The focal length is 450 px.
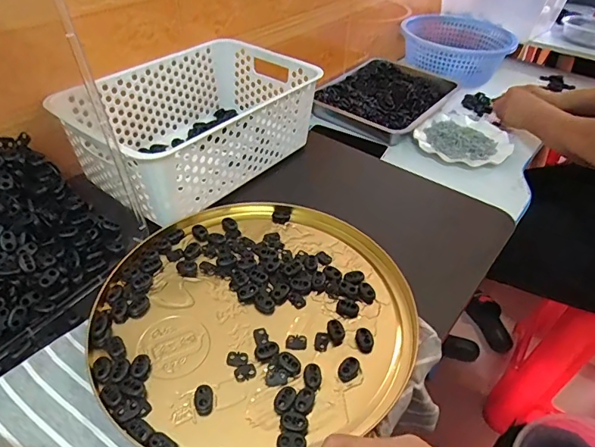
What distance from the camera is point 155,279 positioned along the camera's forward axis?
0.459m

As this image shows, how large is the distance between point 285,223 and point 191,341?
0.602 feet

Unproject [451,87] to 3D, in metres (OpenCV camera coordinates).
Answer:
(0.358, -0.316, 1.037)

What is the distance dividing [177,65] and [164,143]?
0.380 feet

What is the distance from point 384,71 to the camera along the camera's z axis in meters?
1.099

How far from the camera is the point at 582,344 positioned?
3.002ft

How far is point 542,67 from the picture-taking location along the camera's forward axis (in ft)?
4.088

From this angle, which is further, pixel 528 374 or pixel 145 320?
pixel 528 374

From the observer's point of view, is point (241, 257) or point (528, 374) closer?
point (241, 257)

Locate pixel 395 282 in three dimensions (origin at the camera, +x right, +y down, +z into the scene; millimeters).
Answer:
(101, 61, 462)

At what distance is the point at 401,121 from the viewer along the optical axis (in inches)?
36.89

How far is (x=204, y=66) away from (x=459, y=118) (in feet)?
1.860

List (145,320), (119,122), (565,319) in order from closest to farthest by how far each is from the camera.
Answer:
1. (145,320)
2. (119,122)
3. (565,319)

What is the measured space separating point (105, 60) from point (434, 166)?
1.929ft

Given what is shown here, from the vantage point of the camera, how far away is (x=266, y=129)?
58.2 centimetres

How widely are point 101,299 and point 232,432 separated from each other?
0.627ft

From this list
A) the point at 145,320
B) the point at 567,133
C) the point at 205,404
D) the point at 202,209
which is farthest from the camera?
the point at 567,133

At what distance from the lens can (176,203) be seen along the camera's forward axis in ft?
1.664

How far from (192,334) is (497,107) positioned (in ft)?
2.658

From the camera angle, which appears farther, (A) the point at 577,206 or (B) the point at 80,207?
(A) the point at 577,206

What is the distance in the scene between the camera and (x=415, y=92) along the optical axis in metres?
1.021

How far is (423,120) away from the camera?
0.924 metres

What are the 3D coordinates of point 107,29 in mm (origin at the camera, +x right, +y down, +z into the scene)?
(-237, -242, 557)
